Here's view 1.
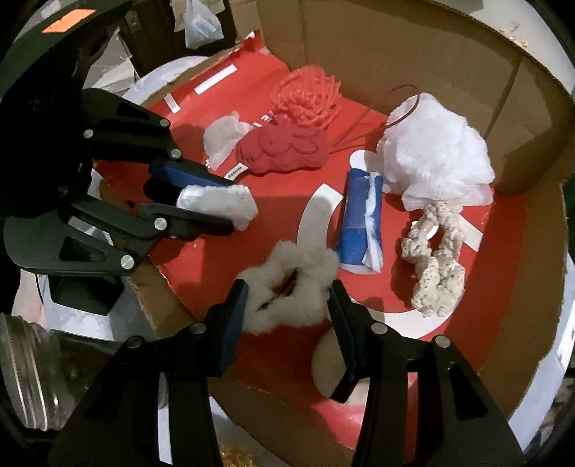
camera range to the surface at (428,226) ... 12.6 centimeters.
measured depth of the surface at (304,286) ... 11.2 centimeters.
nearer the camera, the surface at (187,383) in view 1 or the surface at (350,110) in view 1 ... The surface at (187,383) in view 1.
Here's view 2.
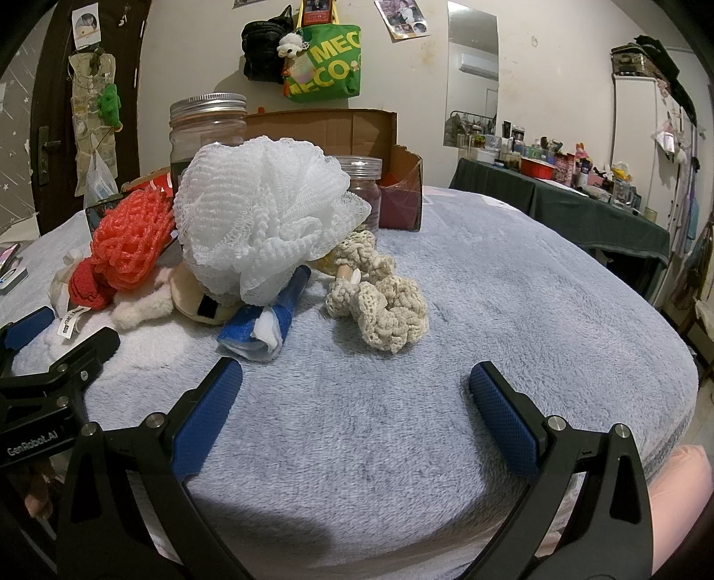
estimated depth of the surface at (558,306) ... 15.6 centimeters.
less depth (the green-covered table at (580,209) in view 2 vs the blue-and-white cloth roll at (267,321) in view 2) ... The blue-and-white cloth roll.
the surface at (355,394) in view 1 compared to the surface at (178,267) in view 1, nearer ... The surface at (355,394) in view 1.
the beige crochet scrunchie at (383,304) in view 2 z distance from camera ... 11.9 centimeters.
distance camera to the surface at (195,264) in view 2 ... 10.5 centimeters.
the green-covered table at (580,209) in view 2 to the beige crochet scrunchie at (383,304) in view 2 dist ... 98.9 centimeters.
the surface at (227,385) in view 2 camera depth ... 9.1 centimeters.
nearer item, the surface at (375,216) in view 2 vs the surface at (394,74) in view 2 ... The surface at (375,216) in view 2.
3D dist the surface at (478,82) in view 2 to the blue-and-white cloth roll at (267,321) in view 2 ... 155.3 centimeters.
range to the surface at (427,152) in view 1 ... 11.1 centimeters.
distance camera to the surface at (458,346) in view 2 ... 12.6 centimeters.
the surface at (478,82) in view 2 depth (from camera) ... 102.8 centimeters.
